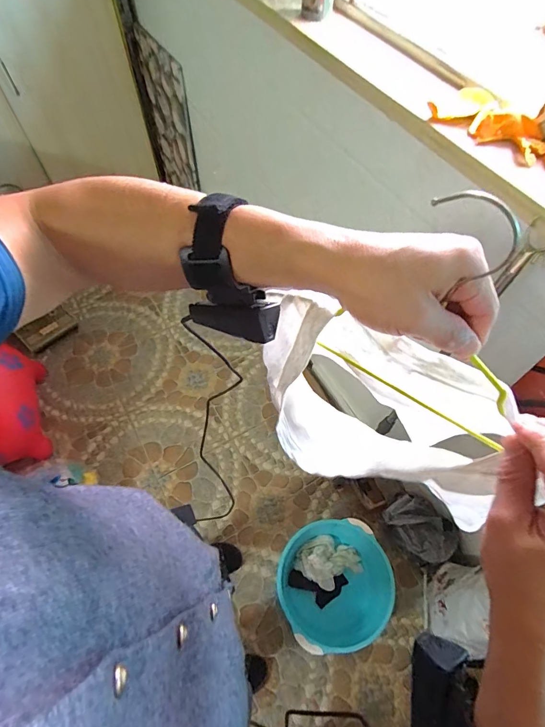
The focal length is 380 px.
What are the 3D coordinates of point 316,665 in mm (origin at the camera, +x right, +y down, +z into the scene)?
(138, 943, 1150)

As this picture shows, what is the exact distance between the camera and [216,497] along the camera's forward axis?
1.386 m

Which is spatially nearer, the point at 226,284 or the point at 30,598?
the point at 30,598

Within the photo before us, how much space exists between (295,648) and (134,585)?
1.195 m

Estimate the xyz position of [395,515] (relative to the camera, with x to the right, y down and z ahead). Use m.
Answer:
(0.414, 0.515, 1.246)

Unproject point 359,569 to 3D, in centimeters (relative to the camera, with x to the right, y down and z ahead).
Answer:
(29.3, 69.3, 123.9)

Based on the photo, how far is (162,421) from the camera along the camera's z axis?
5.107ft

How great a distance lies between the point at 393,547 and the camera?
4.216 feet

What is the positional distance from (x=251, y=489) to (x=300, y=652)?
1.741 ft

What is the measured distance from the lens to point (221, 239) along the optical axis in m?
0.248

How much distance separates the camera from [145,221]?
261mm

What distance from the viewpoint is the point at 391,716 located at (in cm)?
106.8

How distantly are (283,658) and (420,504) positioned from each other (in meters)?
0.645

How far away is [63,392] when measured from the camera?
5.234 feet

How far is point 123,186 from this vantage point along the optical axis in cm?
26.3

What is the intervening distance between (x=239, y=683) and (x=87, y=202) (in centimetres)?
44.1

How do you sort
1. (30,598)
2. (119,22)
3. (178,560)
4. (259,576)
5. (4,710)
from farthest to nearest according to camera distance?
1. (119,22)
2. (259,576)
3. (178,560)
4. (30,598)
5. (4,710)

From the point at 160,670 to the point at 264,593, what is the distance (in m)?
1.136

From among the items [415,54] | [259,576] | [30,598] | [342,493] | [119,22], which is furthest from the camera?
[119,22]

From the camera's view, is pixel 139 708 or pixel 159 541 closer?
pixel 139 708

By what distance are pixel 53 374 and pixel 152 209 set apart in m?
1.614

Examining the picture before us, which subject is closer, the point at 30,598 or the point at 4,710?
the point at 4,710

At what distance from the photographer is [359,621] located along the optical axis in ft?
3.852
